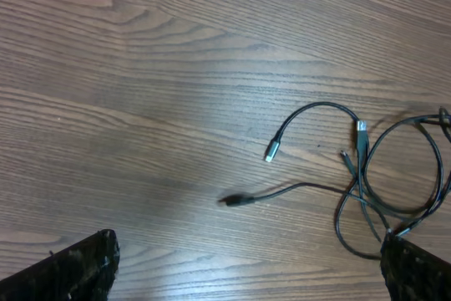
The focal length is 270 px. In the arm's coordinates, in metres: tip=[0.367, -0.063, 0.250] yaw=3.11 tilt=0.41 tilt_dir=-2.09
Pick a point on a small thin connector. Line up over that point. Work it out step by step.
Small thin connector: at (273, 146)
Going straight down, the gripper lands at: (213, 158)
Offset right in the image ≈ 0.078 m
Offset up in the image ≈ 0.015 m
Image right, in the arm's axes = (cos(yaw), sin(yaw)) = (cos(3.11), sin(3.11)) = (-1.000, 0.032)
Image up, in the arm's axes = (-sin(yaw), cos(yaw)) = (-0.032, -1.000)
Move = offset right * image right + offset up * image up = 0.078 * (-1.000, 0.032) + 0.015 * (-0.032, -1.000) = (-0.078, -0.013) m
New position = tip + move = (0.367, -0.063) + (-0.078, -0.013) = (0.289, -0.076) m
Distance to move = sqrt((-0.078)^2 + (-0.013)^2) = 0.079 m
Lined up before moving (within 0.02 m)? 0.079 >= 0.02, so no
